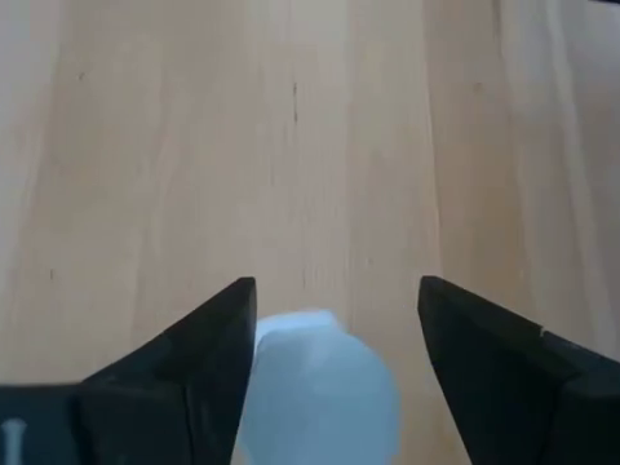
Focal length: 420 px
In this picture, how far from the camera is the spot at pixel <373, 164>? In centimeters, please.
21.3 cm
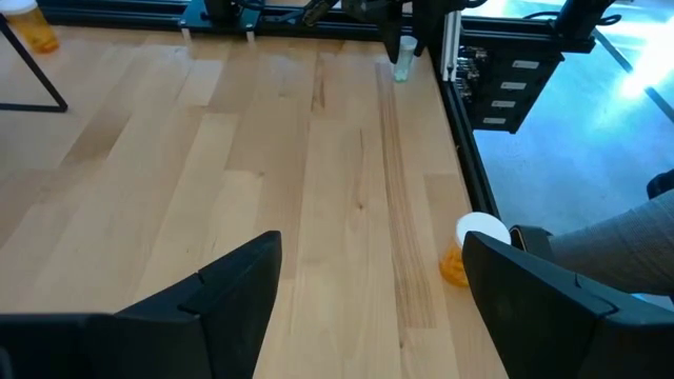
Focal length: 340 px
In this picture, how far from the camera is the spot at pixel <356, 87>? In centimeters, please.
51.1 cm
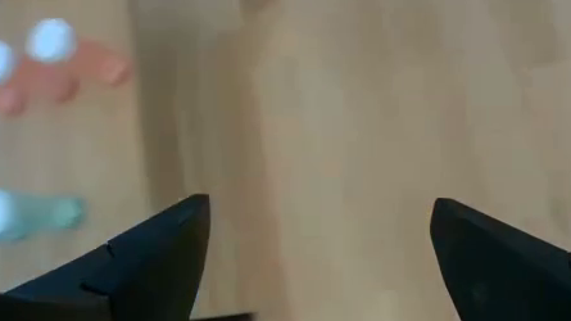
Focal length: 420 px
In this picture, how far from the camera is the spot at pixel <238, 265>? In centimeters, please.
41.3 cm
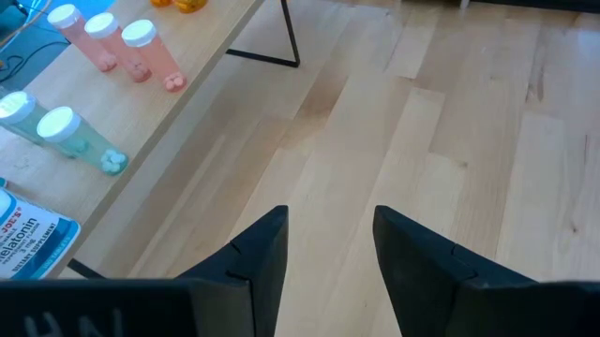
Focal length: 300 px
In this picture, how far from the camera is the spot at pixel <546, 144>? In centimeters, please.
36.1 cm
